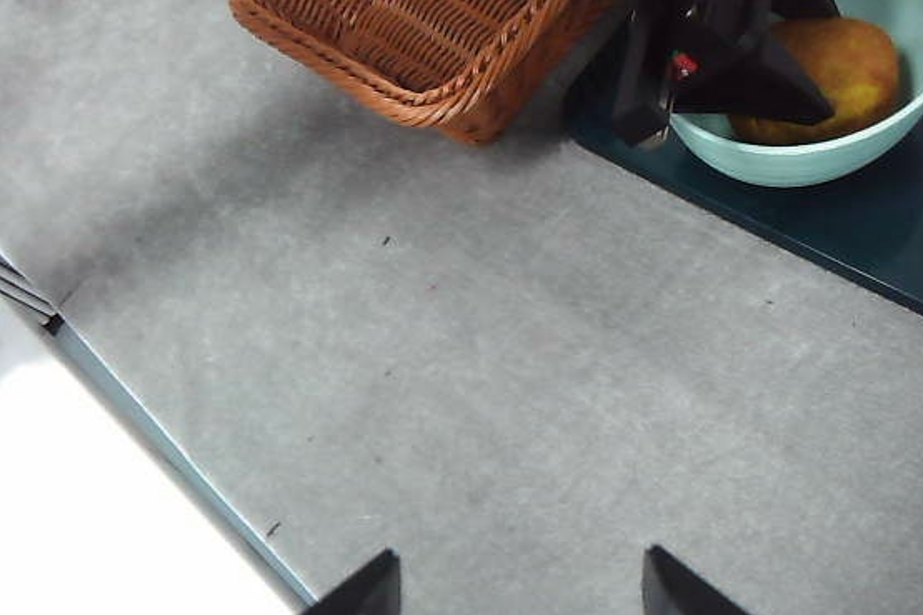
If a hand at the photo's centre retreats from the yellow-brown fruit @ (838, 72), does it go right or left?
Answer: left
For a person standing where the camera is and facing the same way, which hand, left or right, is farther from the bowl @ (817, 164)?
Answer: left
